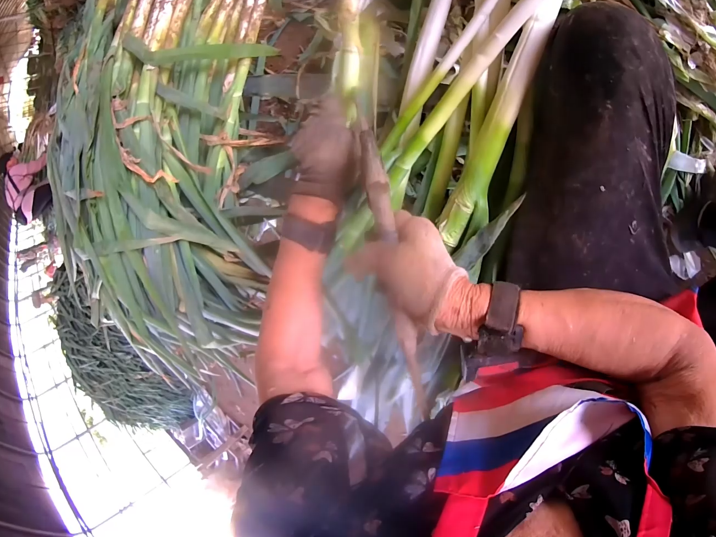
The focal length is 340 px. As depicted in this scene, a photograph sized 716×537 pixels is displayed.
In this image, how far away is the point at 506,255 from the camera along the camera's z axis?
32.1cm

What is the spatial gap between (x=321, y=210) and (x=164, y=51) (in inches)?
13.98

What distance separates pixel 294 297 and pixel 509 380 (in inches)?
9.47

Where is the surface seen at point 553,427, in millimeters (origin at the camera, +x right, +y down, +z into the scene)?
(127, 108, 178)

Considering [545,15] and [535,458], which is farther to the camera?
[545,15]

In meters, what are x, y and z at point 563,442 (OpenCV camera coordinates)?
(0.136, 0.120, 0.174)

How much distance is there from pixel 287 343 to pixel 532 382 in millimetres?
255

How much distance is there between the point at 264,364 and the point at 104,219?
0.37m

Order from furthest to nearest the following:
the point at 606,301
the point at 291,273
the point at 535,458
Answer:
the point at 291,273 > the point at 606,301 > the point at 535,458

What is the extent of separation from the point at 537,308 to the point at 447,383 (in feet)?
0.69

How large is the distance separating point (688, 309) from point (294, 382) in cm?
41.0

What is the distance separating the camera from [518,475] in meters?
0.17

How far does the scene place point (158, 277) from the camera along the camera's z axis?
47.7 centimetres

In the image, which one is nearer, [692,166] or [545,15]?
[545,15]

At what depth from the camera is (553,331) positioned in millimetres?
229

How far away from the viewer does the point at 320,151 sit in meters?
0.35

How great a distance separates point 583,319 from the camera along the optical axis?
21.7 cm

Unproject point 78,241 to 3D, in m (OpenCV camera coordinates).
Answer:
(-0.490, -0.039, 0.437)

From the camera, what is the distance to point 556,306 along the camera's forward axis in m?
0.23

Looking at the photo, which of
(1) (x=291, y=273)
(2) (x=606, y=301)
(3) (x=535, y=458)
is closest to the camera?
(3) (x=535, y=458)

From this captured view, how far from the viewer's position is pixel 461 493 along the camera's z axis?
6.76 inches

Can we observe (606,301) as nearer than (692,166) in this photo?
Yes

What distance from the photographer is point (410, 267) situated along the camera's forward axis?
0.25m
